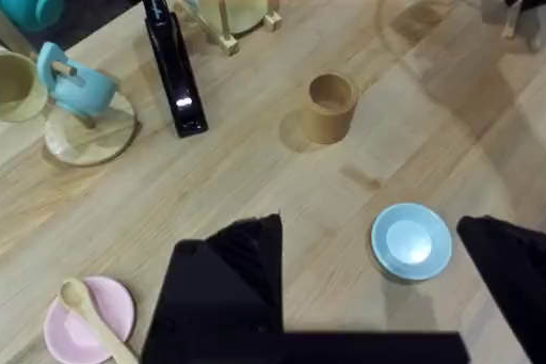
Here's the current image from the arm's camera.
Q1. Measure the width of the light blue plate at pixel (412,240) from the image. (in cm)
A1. 8.1 cm

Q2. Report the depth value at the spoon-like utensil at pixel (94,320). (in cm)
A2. 34.4 cm

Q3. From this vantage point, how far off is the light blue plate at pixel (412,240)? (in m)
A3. 0.392 m

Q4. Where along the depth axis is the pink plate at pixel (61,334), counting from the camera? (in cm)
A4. 34.9 cm

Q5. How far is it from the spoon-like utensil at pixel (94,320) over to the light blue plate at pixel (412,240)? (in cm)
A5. 30.8 cm

